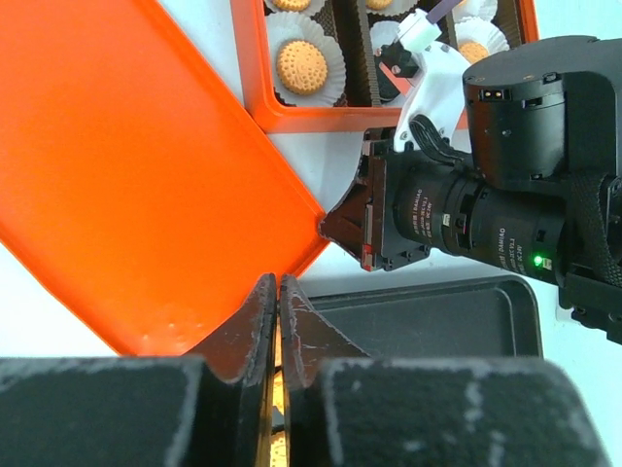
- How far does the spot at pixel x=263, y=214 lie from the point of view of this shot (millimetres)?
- 367 millimetres
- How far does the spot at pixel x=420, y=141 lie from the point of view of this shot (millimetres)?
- 281 millimetres
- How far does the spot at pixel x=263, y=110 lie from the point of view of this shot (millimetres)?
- 336 millimetres
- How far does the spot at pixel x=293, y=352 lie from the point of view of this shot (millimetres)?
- 80 millimetres
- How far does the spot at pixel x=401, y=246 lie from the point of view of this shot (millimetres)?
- 299 millimetres
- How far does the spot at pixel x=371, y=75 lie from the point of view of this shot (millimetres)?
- 378 millimetres
